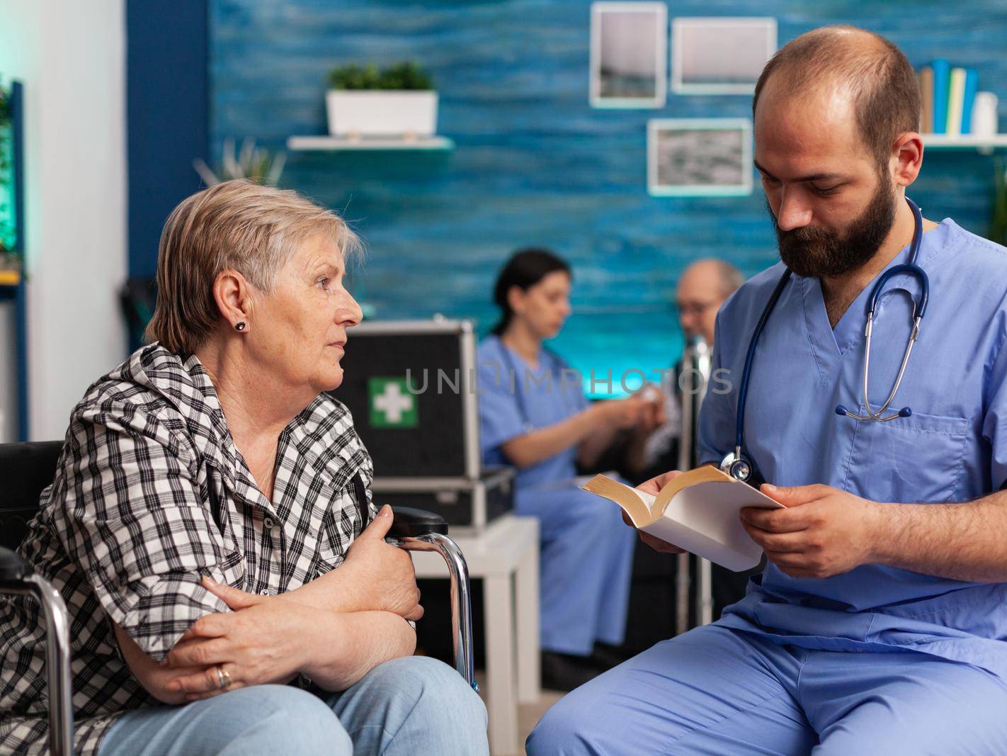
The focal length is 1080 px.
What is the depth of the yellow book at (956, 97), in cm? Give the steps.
Edge pixels: (958, 67), (953, 135)
Physical size ~ 23.1 cm
Size in the image = sqrt((958 - 953)**2 + (135 - 67)**2) = 68 px
Distance from the camera = focal length * physical size / size in the image = 1080 * 23.1 / 68 = 366.9 cm
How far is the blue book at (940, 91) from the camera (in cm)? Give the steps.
Edge pixels: (940, 58), (942, 133)
Physical size ~ 25.3 cm
Size in the image = sqrt((942 - 940)**2 + (133 - 58)**2) = 75 px
Distance from the camera = focal length * physical size / size in the image = 1080 * 25.3 / 75 = 364.3 cm
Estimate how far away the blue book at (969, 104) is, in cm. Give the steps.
Edge pixels: (972, 68), (967, 134)
Physical size ~ 22.6 cm
Size in the image = sqrt((972 - 967)**2 + (134 - 68)**2) = 66 px
Distance from the camera = focal length * physical size / size in the image = 1080 * 22.6 / 66 = 369.8 cm
